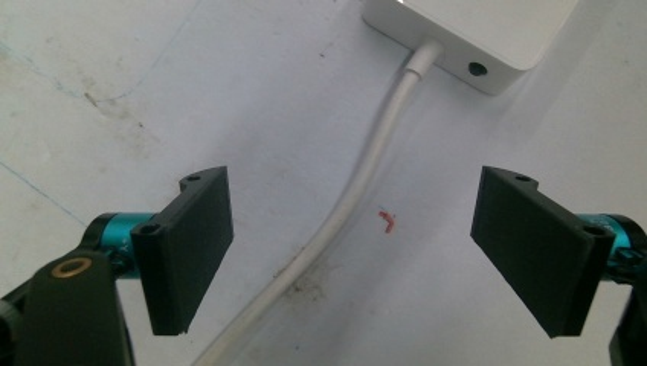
I'm checking: pixel (486, 246) further than 50mm from the camera? (yes/no)
=> Yes.
Quick check: how far is pixel (486, 246) from pixel (574, 58)? Answer in mm. A rough figure will do.
=> 129
In this picture, how far from the camera is pixel (141, 22)? Answer in mm. A rough figure will do.
=> 184
Give the depth of pixel (199, 310) relative to the camera. Answer in mm. A rough figure will do.
=> 165
Please estimate how far pixel (260, 346) lies from pixel (144, 173). Answer in mm. A rough figure will do.
=> 108
